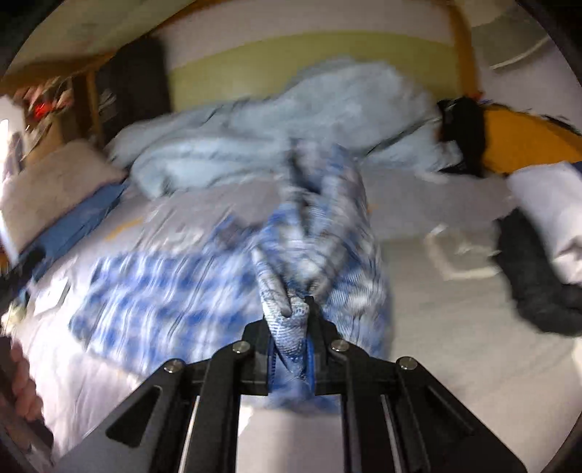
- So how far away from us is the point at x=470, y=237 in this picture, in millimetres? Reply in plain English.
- Along the camera's viewing axis, the point at x=470, y=237 is 269 millimetres out.
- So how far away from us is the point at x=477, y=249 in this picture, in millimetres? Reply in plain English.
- Along the camera's viewing axis, the point at x=477, y=249 is 242 millimetres out.
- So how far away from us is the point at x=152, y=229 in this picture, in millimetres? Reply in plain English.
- Along the camera's viewing axis, the point at x=152, y=229 is 502 millimetres out.
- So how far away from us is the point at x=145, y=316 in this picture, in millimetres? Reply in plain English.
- Along the camera's viewing axis, the point at x=145, y=316 is 219 millimetres out.
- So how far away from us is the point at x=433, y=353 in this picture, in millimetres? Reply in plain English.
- Along the camera's viewing axis, the point at x=433, y=353 is 156 millimetres out.
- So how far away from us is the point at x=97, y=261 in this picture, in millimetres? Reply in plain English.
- Along the camera's viewing axis, the point at x=97, y=261 is 310 millimetres out.
